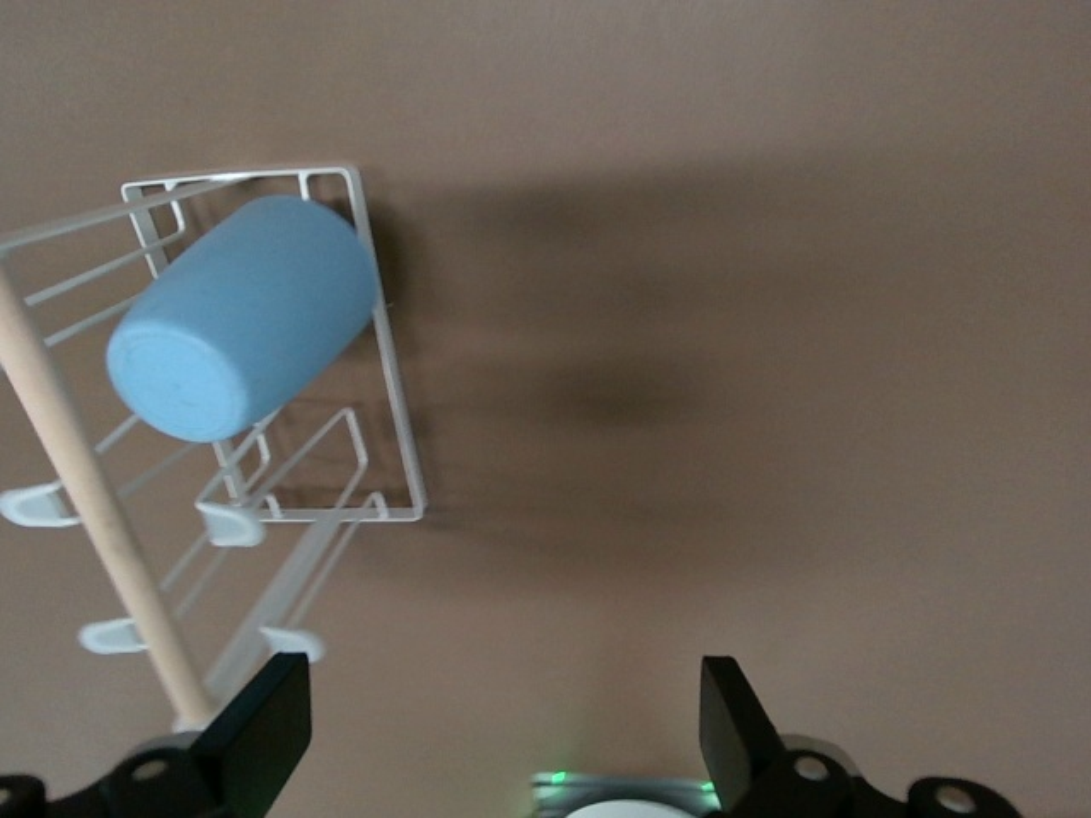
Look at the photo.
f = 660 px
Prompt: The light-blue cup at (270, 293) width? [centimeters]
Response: 7.2

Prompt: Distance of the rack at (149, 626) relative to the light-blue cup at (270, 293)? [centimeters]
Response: 15.3

